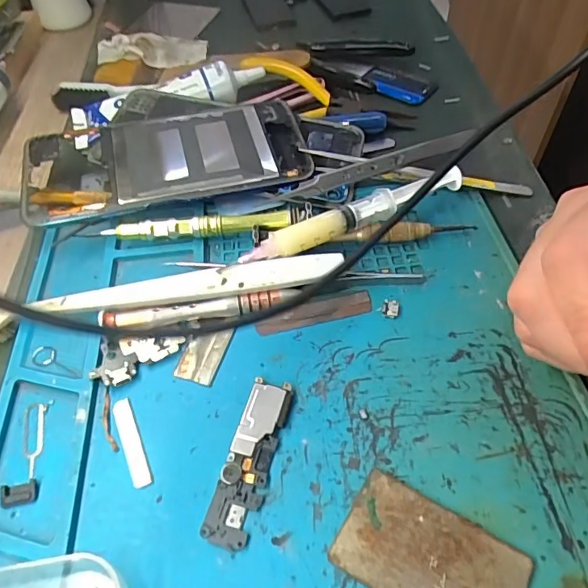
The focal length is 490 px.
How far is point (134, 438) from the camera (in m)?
0.20
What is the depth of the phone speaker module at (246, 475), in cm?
19.1
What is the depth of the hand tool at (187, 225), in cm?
25.9
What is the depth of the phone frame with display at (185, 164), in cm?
28.5
